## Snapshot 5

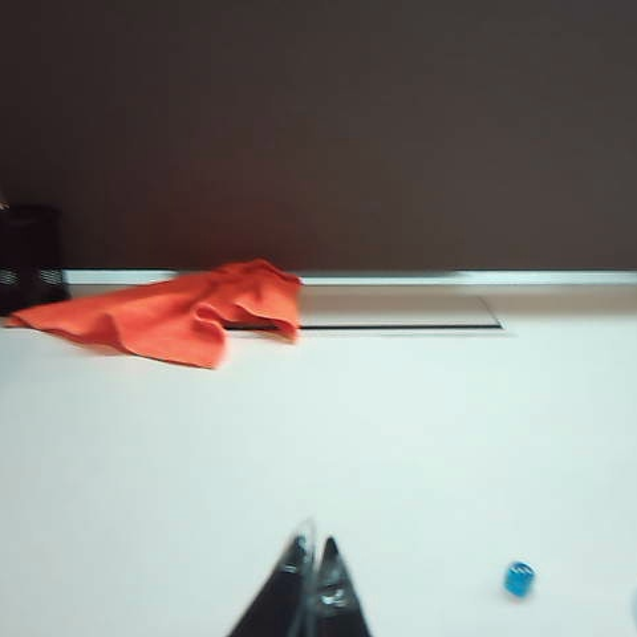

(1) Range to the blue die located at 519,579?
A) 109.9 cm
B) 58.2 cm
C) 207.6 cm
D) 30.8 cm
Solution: D
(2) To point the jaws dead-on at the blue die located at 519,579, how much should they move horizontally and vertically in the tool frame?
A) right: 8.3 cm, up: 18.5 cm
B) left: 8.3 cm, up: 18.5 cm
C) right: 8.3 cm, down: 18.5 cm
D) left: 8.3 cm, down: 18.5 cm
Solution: C
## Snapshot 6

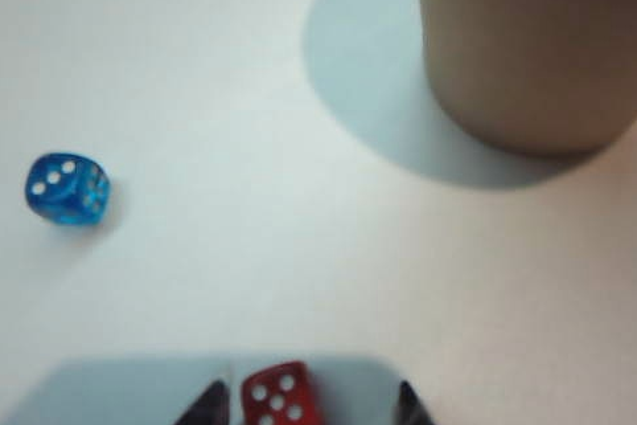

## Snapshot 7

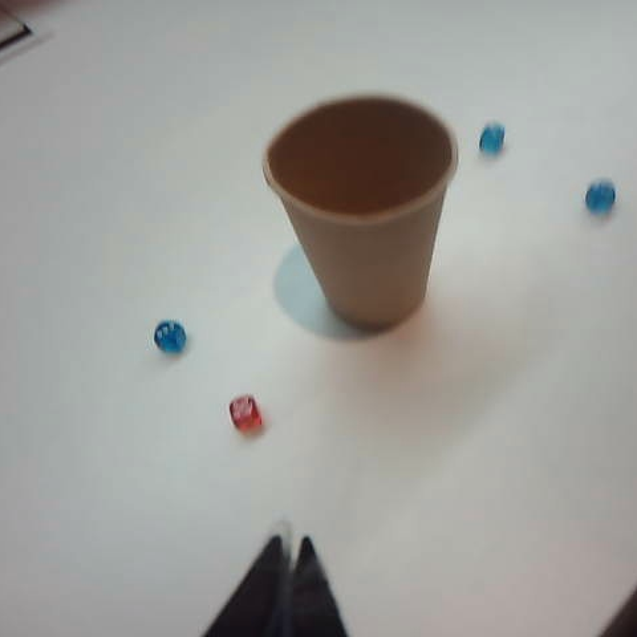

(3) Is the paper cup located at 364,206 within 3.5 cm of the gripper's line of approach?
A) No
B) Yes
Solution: B
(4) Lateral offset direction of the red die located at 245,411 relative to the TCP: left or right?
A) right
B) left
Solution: B
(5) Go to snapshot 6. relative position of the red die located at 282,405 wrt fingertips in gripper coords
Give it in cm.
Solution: left: 0.5 cm, down: 0.5 cm, forward: 0.4 cm
